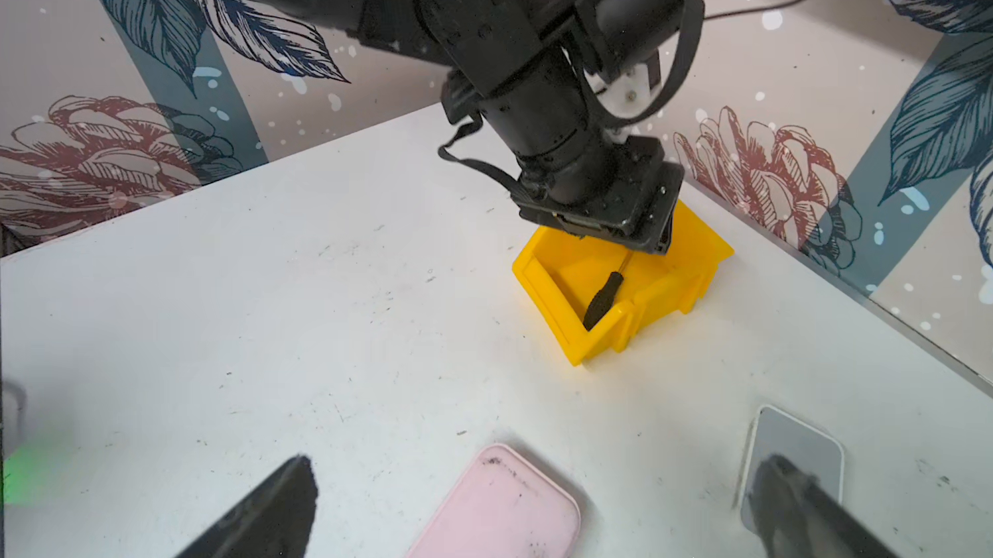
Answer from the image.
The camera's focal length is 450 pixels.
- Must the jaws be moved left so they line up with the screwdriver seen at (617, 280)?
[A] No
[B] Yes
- A
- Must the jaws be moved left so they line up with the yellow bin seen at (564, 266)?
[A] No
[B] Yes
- A
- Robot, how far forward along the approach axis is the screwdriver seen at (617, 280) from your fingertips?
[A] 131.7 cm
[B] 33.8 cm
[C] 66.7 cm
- B
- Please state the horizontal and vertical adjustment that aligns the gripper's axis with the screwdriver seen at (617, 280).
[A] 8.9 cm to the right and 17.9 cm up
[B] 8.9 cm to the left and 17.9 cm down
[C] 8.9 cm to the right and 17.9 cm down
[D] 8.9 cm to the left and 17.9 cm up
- C
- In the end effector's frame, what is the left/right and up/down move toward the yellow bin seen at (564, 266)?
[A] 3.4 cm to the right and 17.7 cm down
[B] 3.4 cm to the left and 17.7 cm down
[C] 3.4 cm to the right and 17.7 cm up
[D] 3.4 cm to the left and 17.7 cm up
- A
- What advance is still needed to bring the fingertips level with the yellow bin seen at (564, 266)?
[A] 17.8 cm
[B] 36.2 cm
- B
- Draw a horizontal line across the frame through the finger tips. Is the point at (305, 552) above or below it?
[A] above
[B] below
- B
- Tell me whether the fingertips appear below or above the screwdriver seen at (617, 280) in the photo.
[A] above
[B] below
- B
